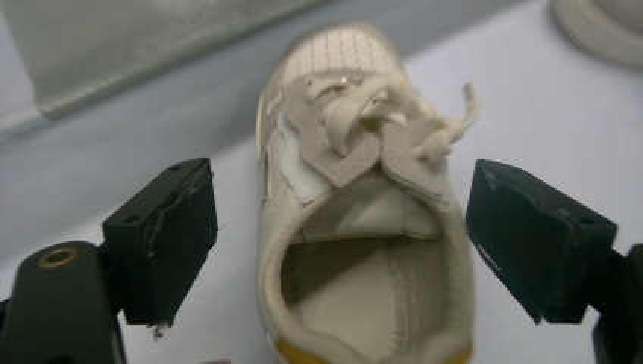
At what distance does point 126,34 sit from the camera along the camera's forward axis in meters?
0.18

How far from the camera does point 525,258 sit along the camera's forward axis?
78 millimetres

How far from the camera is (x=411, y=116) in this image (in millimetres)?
100

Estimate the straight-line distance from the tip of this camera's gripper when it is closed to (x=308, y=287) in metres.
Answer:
0.06

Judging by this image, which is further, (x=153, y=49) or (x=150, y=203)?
(x=153, y=49)

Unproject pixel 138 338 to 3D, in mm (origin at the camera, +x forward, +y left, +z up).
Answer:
(131, 73, -63)

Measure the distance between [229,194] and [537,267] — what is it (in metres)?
0.12

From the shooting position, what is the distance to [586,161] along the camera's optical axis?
0.572 feet

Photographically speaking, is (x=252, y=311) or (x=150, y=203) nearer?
(x=150, y=203)

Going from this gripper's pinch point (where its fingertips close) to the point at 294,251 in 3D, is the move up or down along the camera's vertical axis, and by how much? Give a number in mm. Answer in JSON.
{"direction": "down", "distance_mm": 35}

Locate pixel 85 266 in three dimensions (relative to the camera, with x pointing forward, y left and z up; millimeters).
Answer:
(63, 45, -16)

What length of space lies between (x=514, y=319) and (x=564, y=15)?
19.1 centimetres

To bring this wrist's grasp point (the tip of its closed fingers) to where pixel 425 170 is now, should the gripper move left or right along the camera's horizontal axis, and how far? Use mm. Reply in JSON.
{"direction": "right", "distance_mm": 23}

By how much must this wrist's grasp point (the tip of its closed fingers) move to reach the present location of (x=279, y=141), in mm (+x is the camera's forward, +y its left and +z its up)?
(4, 19, 9)

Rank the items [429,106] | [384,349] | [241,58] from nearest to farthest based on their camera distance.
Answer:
1. [429,106]
2. [384,349]
3. [241,58]

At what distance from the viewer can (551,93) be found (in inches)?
7.46

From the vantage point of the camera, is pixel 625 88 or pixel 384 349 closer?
pixel 384 349

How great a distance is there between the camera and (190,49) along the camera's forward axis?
0.591 feet

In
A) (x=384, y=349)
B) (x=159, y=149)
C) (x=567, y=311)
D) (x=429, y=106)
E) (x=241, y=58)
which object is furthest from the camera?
(x=241, y=58)

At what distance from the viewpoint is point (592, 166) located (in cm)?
17.4

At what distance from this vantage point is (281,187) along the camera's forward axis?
9.9 centimetres

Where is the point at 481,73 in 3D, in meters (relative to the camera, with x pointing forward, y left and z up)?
(0.192, -0.093, 0.064)

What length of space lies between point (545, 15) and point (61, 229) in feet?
0.98

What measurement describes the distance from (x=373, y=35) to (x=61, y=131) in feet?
0.52

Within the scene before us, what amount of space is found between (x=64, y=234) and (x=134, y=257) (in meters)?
0.11

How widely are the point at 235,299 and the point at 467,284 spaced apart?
3.67 inches

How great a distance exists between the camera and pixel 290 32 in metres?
0.19
